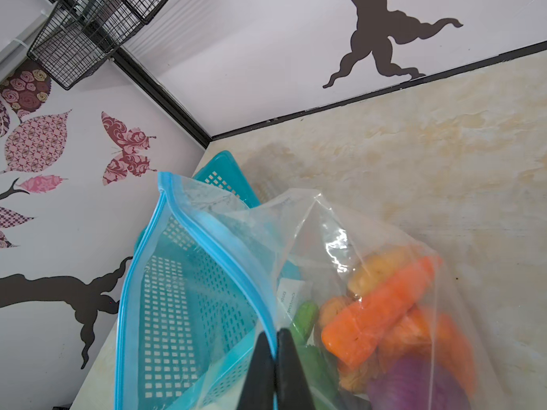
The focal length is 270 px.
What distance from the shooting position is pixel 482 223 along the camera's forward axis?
0.298 meters

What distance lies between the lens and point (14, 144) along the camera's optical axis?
551 mm

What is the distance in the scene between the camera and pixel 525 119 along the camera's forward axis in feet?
1.062

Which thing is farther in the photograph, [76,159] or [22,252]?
[76,159]

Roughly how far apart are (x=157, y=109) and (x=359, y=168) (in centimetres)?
62.9

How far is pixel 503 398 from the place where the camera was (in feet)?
0.751

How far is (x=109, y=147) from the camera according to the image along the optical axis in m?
0.685

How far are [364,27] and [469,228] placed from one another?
36.1 centimetres

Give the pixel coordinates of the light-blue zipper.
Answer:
(209,230)

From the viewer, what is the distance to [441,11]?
1.311 ft

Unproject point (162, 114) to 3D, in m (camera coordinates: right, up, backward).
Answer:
(-0.335, 0.256, -0.789)

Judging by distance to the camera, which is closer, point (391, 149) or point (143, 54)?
point (391, 149)

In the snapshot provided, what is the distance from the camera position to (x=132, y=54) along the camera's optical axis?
0.698m

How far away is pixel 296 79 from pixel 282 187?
24.2cm

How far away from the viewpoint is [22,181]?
0.563 metres

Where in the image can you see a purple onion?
(418, 394)

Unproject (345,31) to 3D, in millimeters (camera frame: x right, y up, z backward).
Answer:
(132, 299, -473)

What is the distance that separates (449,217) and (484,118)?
0.491ft

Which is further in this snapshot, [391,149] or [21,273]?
[21,273]

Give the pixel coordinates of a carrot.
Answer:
(378, 303)
